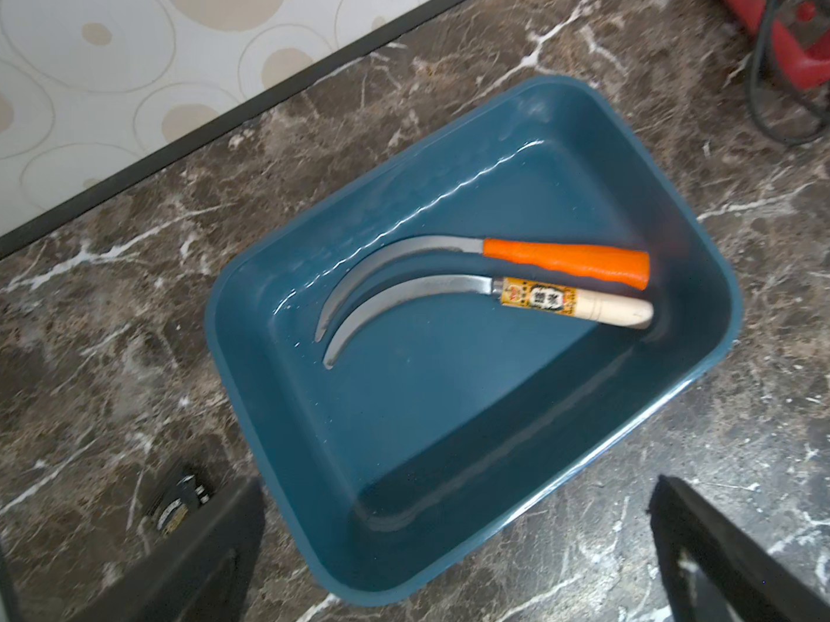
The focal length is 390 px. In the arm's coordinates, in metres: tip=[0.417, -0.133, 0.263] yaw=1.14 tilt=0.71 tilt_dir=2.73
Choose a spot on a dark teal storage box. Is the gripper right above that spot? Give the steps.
Dark teal storage box: pixel (449, 440)
Going straight down, the gripper lands at: (462, 413)
Gap right in the picture ≈ -0.012 m
Gap up in the picture ≈ -0.020 m
Picture right, in the arm's axes = (cos(yaw), sin(yaw)) = (cos(1.14), sin(1.14)) = (0.418, 0.909)
Picture up, in the arm's axes = (-sin(yaw), cos(yaw)) = (-0.909, 0.418)
Move = gap right × picture right + gap up × picture up = -0.012 × (0.418, 0.909) + (-0.020) × (-0.909, 0.418) = (0.013, -0.019) m
New position = tip + move = (0.417, -0.133) + (0.013, -0.019) = (0.430, -0.152) m
Length of the move = √(0.013² + (-0.019)²) = 0.023 m
Lined up (within 0.02 m)? 0.023 ≥ 0.02, so no
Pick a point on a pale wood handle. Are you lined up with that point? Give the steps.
Pale wood handle: pixel (583, 306)
Going straight down, the gripper lands at: (462, 413)
Gap right in the picture ≈ 0.101 m
Gap up in the picture ≈ 0.080 m
Picture right, in the arm's axes = (cos(yaw), sin(yaw)) = (cos(1.14), sin(1.14)) = (0.418, 0.909)
Picture up, in the arm's axes = (-sin(yaw), cos(yaw)) = (-0.909, 0.418)
Move = gap right × picture right + gap up × picture up = 0.101 × (0.418, 0.909) + 0.080 × (-0.909, 0.418) = (-0.031, 0.125) m
New position = tip + move = (0.417, -0.133) + (-0.031, 0.125) = (0.386, -0.008) m
Length of the move = √((-0.031)² + 0.125²) = 0.129 m
Lined up (within 0.02 m)? 0.129 ≥ 0.02, so no
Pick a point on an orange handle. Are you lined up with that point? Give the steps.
Orange handle: pixel (565, 260)
Going straight down, the gripper lands at: (462, 413)
Gap right in the picture ≈ 0.090 m
Gap up in the picture ≈ 0.121 m
Picture right, in the arm's axes = (cos(yaw), sin(yaw)) = (cos(1.14), sin(1.14)) = (0.418, 0.909)
Picture up, in the arm's axes = (-sin(yaw), cos(yaw)) = (-0.909, 0.418)
Move = gap right × picture right + gap up × picture up = 0.090 × (0.418, 0.909) + 0.121 × (-0.909, 0.418) = (-0.072, 0.132) m
New position = tip + move = (0.417, -0.133) + (-0.072, 0.132) = (0.345, -0.001) m
Length of the move = √((-0.072)² + 0.132²) = 0.150 m
Lined up (within 0.02 m)? 0.150 ≥ 0.02, so no
